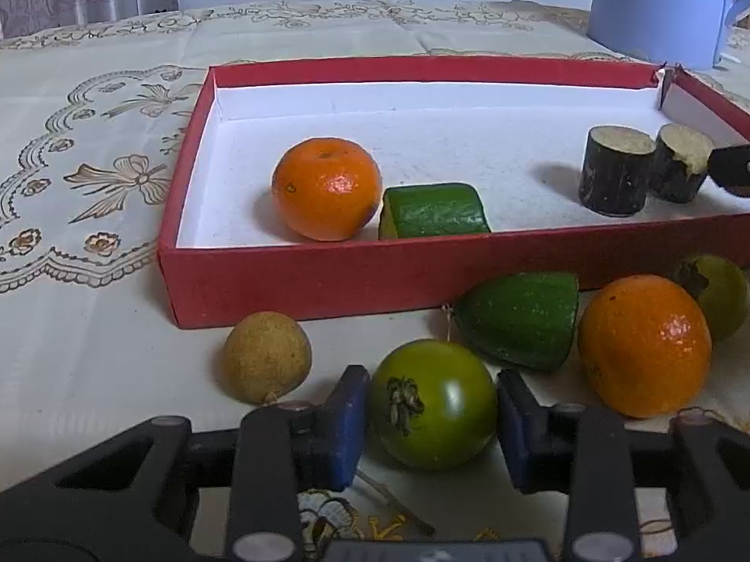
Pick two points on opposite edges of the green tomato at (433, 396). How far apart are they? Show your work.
Physical span ≈ 3.4 cm
Opposite edges: (433, 339), (433, 471)
Span in pixels = 471 - 339 = 132 px
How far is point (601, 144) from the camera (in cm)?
25.8
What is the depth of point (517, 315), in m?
0.18
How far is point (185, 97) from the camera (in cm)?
35.8
